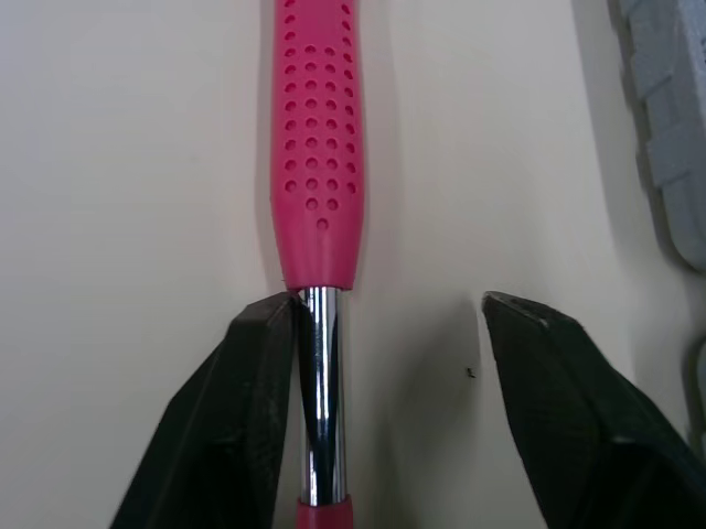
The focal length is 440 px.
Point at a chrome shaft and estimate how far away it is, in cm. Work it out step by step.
Location: (320, 324)
Endpoints: (320, 288), (323, 504)
Size in the image = sqrt((323 - 320)^2 + (504 - 288)^2) = 216 px
Real size: about 4.6 cm
Distance from the camera = focal length * real size / size in the image = 440 * 4.6 / 216 = 9.4 cm
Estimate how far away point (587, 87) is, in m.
0.121
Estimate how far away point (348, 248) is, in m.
0.099
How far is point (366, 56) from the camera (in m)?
0.114
